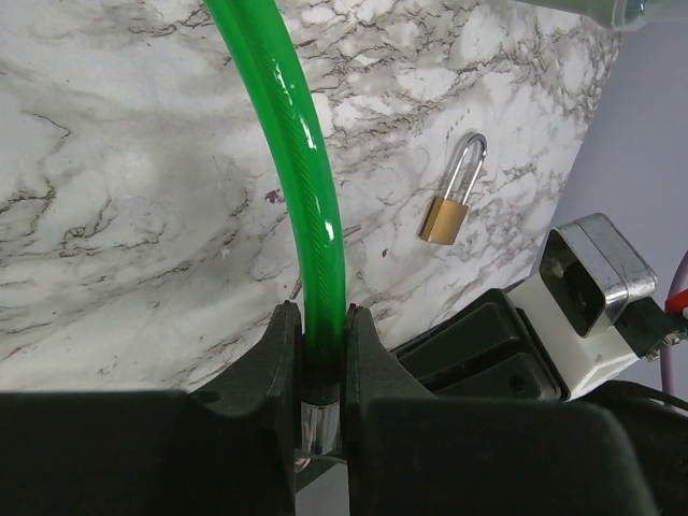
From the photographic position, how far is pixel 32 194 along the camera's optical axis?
0.181m

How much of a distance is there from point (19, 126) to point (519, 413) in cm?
20.9

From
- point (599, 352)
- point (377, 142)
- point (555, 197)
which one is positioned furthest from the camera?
point (555, 197)

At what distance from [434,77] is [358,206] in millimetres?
120

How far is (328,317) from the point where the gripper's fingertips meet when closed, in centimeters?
3.8

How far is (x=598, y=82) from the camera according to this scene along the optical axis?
1.958ft

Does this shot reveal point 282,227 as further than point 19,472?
Yes

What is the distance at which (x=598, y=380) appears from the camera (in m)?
0.190

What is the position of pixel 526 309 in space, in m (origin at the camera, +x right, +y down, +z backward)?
(0.091, 0.023, -0.215)

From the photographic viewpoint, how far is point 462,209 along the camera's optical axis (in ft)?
1.424

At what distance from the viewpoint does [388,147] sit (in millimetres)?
335

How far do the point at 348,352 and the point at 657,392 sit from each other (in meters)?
0.229

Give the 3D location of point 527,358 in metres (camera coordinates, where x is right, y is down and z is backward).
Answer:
(0.081, 0.043, -0.189)

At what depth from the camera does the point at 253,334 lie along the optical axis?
1.044 ft

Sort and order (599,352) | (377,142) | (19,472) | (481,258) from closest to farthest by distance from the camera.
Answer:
(19,472) < (599,352) < (377,142) < (481,258)

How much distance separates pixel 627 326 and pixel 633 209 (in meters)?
0.593

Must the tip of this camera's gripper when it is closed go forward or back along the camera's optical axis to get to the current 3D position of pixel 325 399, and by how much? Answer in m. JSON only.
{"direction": "back", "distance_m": 0.028}

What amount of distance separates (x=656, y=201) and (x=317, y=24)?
2.050ft

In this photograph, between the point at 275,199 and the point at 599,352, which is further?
the point at 275,199

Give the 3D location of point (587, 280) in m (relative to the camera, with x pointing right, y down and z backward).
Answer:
(0.099, 0.007, -0.172)

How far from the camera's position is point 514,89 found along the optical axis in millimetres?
435

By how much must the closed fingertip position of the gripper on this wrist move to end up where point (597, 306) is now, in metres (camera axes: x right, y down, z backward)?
(0.109, -0.001, -0.022)

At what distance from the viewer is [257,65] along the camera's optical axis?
0.081 metres

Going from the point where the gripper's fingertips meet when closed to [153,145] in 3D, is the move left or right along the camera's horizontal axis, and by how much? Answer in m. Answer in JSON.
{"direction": "left", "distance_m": 0.089}

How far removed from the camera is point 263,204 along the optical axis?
272mm

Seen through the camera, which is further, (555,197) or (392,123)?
(555,197)

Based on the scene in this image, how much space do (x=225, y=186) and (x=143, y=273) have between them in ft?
0.220
